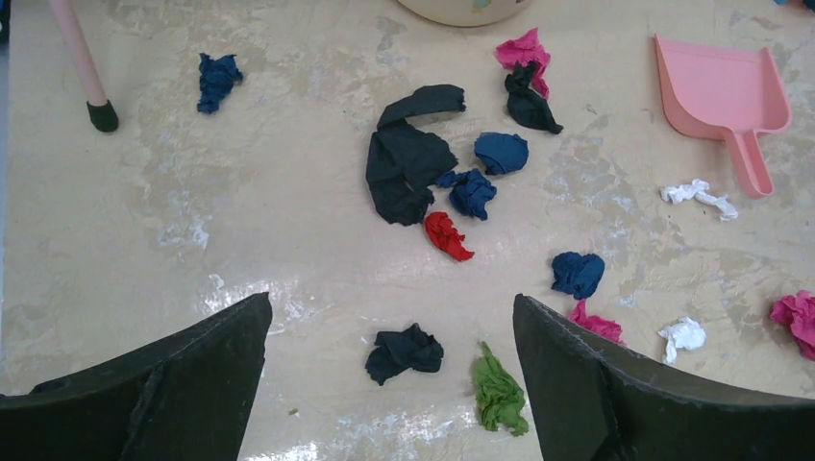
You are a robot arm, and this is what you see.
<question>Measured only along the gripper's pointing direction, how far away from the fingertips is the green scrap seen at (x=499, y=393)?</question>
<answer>Around 5.5 centimetres to go.</answer>
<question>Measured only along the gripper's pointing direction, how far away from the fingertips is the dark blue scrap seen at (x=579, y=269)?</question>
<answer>Around 15.2 centimetres to go.</answer>
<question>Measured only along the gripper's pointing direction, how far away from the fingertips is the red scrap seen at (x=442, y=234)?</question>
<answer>Around 17.2 centimetres to go.</answer>
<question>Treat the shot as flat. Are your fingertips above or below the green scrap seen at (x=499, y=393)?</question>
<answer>In the shot, the fingertips are above the green scrap seen at (x=499, y=393).</answer>
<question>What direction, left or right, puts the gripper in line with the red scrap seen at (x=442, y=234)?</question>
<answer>Right, that's it.</answer>
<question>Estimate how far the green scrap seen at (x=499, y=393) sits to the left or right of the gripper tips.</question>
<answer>Roughly 8.3 centimetres to the right.</answer>
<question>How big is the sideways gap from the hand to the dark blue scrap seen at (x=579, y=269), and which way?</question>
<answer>16.4 centimetres to the right or so.</answer>
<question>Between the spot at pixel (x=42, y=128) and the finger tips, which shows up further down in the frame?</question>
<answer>The finger tips are further down in the frame.</answer>
